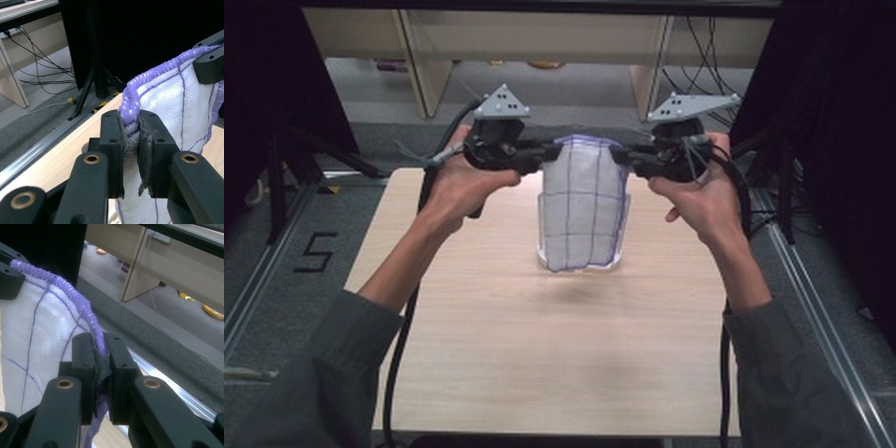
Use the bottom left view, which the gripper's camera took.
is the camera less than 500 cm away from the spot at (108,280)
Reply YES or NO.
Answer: YES
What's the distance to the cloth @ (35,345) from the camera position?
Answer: 12 cm
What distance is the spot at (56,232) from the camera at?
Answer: 140 cm
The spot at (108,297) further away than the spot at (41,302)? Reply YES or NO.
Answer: YES
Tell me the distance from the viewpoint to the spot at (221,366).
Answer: 160 cm
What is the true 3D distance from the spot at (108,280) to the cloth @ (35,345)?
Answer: 208 cm
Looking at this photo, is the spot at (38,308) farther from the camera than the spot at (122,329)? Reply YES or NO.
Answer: NO
